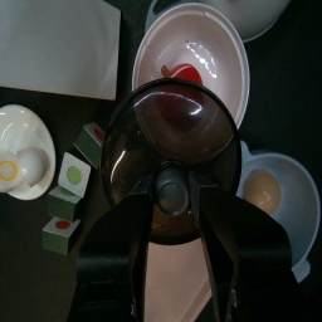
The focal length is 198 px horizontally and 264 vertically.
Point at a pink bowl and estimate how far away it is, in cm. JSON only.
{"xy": [190, 50], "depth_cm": 22.9}
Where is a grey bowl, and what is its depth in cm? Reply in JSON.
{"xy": [297, 203], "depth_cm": 25.7}
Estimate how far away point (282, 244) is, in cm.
7.1
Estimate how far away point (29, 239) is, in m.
0.302
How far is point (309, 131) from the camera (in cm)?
25.6
